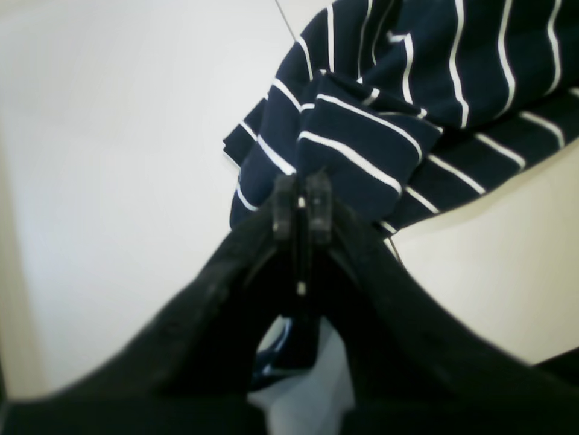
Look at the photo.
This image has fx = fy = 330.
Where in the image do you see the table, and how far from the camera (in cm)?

(124, 151), 27.9 cm

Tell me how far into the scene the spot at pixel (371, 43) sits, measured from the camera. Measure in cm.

22.8

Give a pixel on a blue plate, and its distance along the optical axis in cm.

not visible

